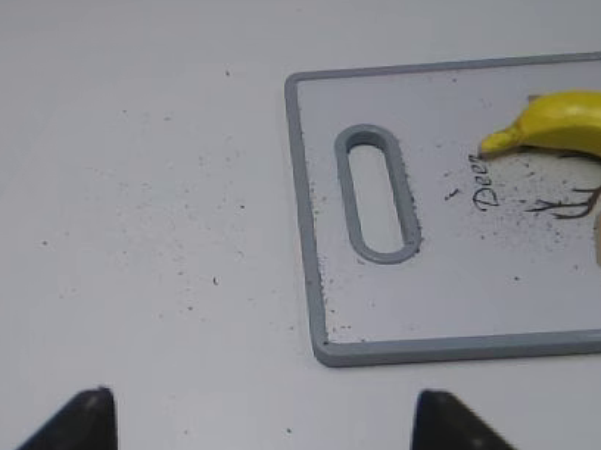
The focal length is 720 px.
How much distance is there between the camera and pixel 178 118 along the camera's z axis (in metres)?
0.491

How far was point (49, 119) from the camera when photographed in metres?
0.490

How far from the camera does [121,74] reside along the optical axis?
520 mm

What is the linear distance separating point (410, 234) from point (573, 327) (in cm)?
9.8

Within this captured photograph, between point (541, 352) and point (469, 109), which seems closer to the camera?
point (541, 352)

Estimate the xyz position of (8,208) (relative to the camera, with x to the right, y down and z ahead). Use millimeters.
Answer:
(-181, -11, 439)

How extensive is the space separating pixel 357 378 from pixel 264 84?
0.770 feet

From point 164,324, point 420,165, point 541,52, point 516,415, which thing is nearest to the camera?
point 516,415

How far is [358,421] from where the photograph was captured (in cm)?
35.4

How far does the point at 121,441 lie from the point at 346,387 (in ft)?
0.377

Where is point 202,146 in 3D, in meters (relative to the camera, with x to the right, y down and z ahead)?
(-0.064, -0.052, 0.474)

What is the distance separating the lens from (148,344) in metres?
0.379

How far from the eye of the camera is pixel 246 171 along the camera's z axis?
0.460m

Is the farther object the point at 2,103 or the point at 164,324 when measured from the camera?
the point at 2,103

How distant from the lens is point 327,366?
0.373 meters

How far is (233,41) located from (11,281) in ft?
0.810

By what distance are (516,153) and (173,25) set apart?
0.892ft

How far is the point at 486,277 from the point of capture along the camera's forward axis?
15.82 inches

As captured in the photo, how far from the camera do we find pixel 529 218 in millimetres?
428

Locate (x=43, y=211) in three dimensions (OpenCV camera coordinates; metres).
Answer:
(-0.159, -0.009, 0.438)

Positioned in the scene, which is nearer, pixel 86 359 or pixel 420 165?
pixel 86 359

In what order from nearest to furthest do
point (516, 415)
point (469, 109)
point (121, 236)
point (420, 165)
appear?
point (516, 415), point (121, 236), point (420, 165), point (469, 109)

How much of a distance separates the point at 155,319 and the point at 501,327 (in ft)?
0.602
